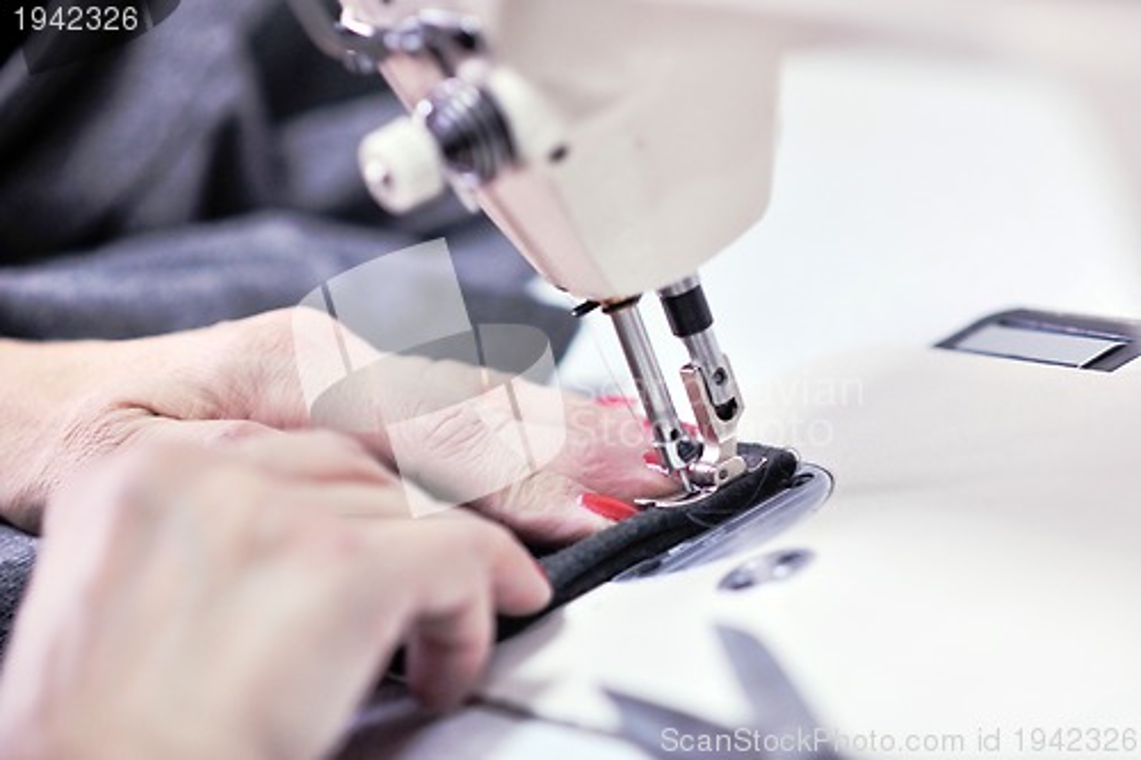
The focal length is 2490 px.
> Depth of the presser foot from the viewer (meters)? Just the number.
0.516
> Depth of the surface at (147, 535) from the viewer (meters)? Just the number.
0.425
> Depth of the surface at (1055, 542) from the viewer (meters)? Just the number.
0.472
